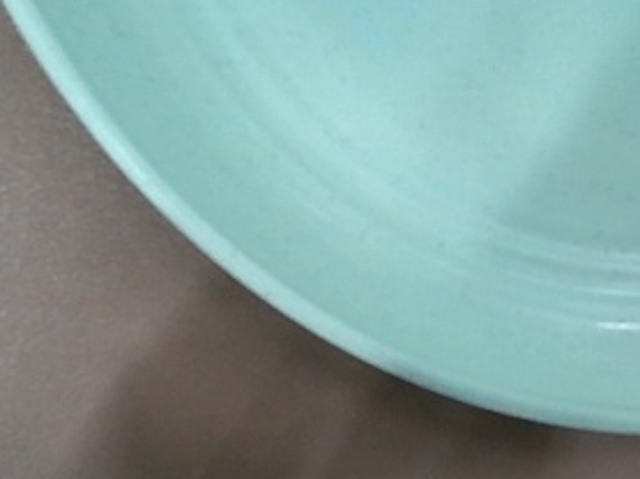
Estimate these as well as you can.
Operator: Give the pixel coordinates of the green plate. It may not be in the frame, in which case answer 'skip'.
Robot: x=486, y=371
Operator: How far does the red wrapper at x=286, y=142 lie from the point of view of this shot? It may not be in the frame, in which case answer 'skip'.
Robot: skip
